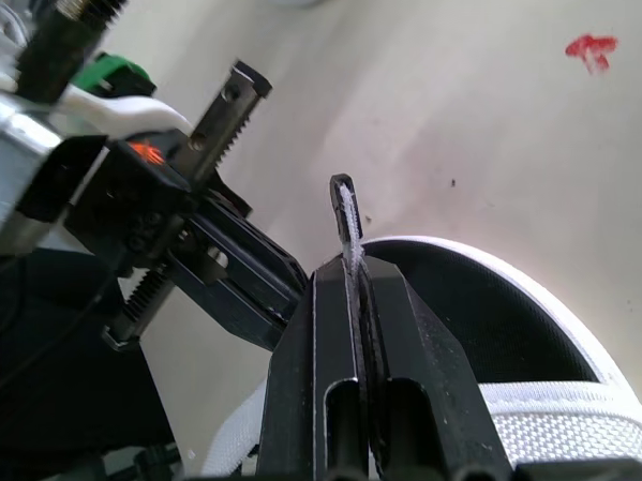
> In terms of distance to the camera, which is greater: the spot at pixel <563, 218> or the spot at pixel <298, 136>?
spot at pixel <298, 136>
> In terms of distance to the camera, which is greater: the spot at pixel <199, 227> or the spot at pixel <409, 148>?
spot at pixel <409, 148>
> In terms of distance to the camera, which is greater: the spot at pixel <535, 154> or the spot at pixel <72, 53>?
spot at pixel <535, 154>
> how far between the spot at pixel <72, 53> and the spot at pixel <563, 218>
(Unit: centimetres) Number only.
13.8
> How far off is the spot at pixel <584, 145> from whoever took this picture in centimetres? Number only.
12.0
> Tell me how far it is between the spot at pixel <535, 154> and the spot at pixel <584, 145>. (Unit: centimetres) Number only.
1.4
